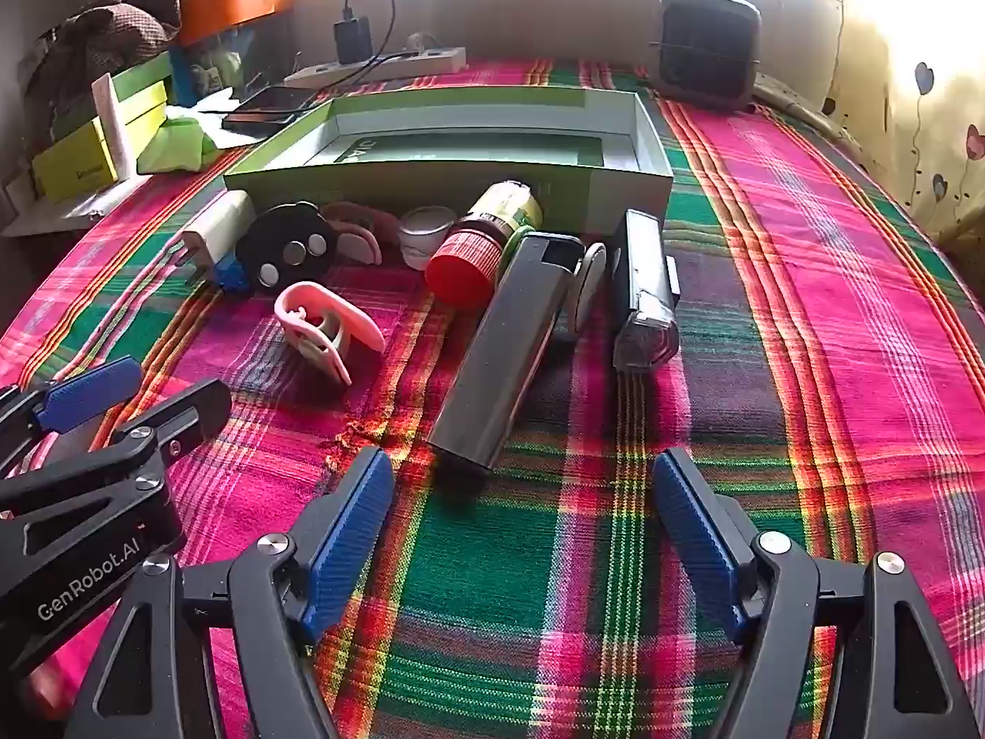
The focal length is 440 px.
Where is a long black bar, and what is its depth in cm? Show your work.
Position in the image: (499, 357)
Endpoints: (476, 334), (538, 361)
Apparent size = √((538 − 476)² + (361 − 334)²) = 68 px
Real size ≈ 2.1 cm
Depth = focal length × real size ÷ apparent size = 440 × 2.1 ÷ 68 = 13.6 cm
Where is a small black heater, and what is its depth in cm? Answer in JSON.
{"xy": [707, 48], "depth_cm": 34.8}
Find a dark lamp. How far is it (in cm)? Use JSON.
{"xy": [644, 290], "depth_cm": 13.6}
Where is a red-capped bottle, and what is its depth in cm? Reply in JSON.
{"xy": [477, 256], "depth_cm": 15.1}
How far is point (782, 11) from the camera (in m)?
0.416
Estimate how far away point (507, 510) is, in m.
0.114
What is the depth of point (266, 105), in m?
0.374
